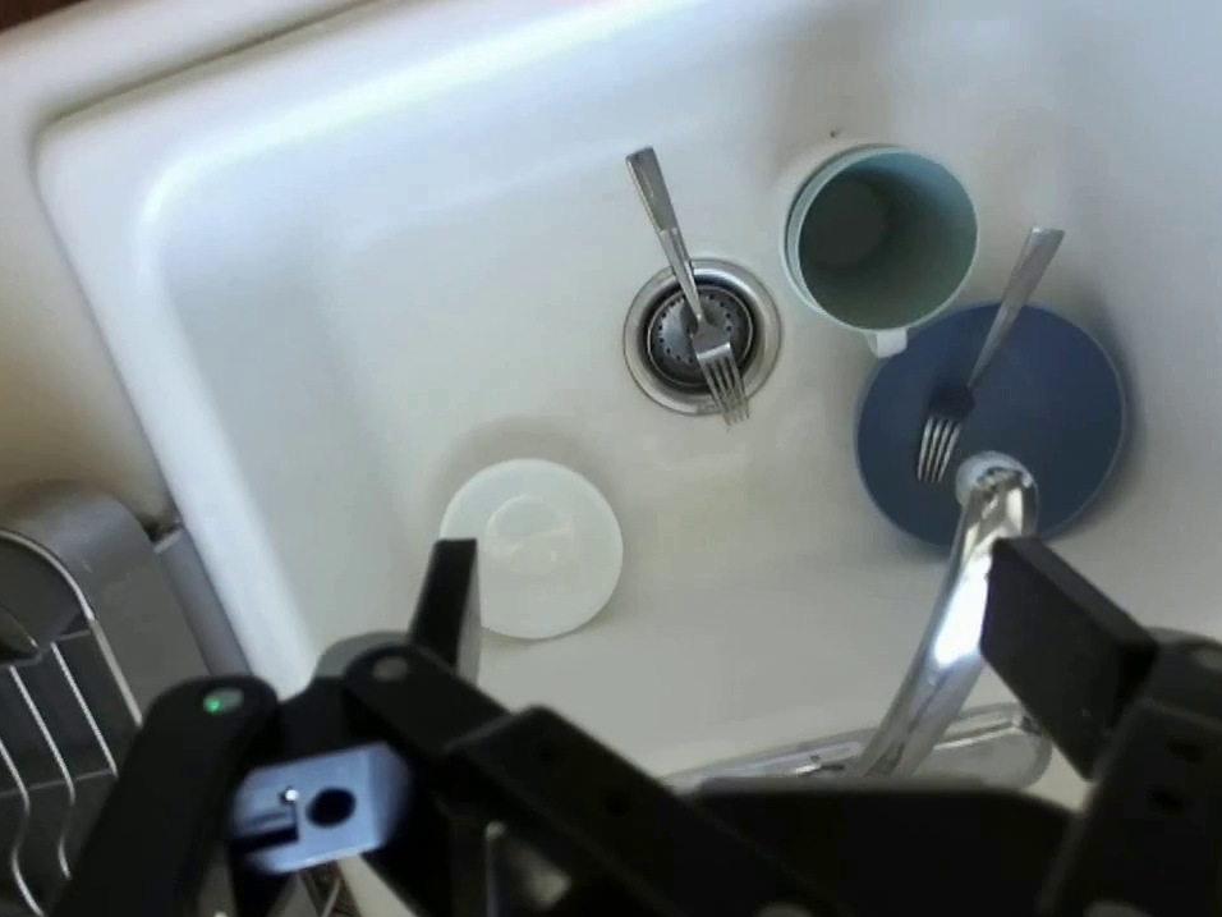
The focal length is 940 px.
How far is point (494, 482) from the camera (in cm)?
68.3
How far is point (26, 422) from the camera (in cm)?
52.9
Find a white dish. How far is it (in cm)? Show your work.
Location: (552, 549)
Edge pixels: (497, 463), (576, 628)
Span in the image = √((576 - 497)² + (628 - 463)²) = 183 px
True span ≈ 13.7 cm
Depth = focal length × true span / span in the image = 940 × 13.7 / 183 = 70.4 cm
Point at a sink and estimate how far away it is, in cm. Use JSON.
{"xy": [347, 385], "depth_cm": 66.7}
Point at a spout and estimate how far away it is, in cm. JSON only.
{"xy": [954, 614], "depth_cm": 37.9}
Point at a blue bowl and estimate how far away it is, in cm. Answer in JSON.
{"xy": [1062, 397], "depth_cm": 61.6}
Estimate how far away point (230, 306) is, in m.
0.558
